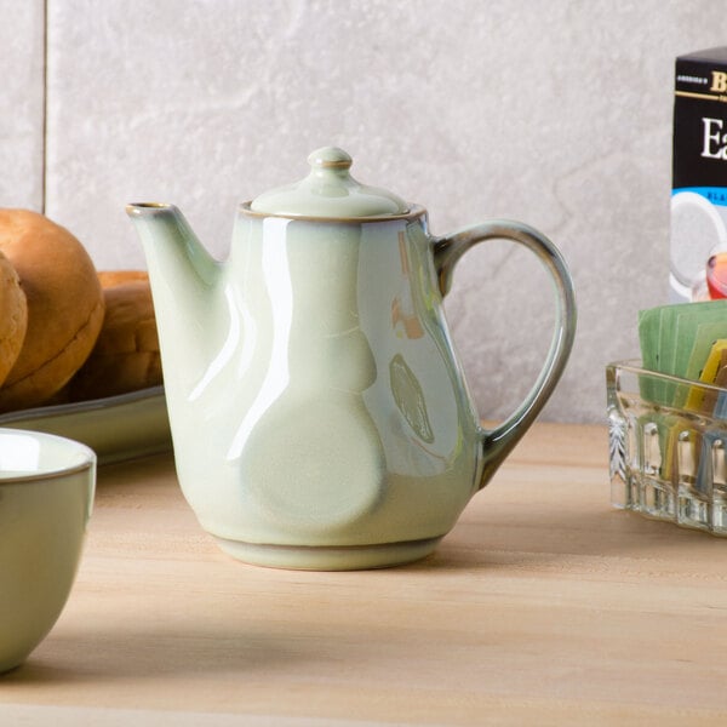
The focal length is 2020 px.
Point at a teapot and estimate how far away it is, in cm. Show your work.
Location: (327, 372)
Opposite edges: (276, 190), (382, 565)
Span in the image = sqrt((382 - 276)^2 + (565 - 190)^2) = 390 px
Actual span ≈ 14.1 cm
Depth = focal length * actual span / span in the image = 2020 * 14.1 / 390 = 73.0 cm
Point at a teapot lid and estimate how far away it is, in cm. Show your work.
Location: (328, 193)
Opposite edges: (257, 196), (408, 206)
Span in the image = sqrt((408 - 257)^2 + (206 - 196)^2) = 151 px
Actual span ≈ 5.5 cm
Depth = focal length * actual span / span in the image = 2020 * 5.5 / 151 = 73.6 cm
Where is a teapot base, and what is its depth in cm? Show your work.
Location: (330, 555)
Opposite edges: (223, 550), (436, 545)
Span in the image = sqrt((436 - 223)^2 + (550 - 545)^2) = 213 px
Actual span ≈ 7.8 cm
Depth = focal length * actual span / span in the image = 2020 * 7.8 / 213 = 74.0 cm
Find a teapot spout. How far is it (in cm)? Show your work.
Location: (177, 280)
Opposite edges: (160, 205), (192, 372)
Span in the image = sqrt((192 - 160)^2 + (372 - 205)^2) = 170 px
Actual span ≈ 6.3 cm
Depth = focal length * actual span / span in the image = 2020 * 6.3 / 170 = 74.9 cm
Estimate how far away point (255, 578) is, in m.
0.735
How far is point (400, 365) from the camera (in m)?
0.731
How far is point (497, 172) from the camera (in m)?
1.015
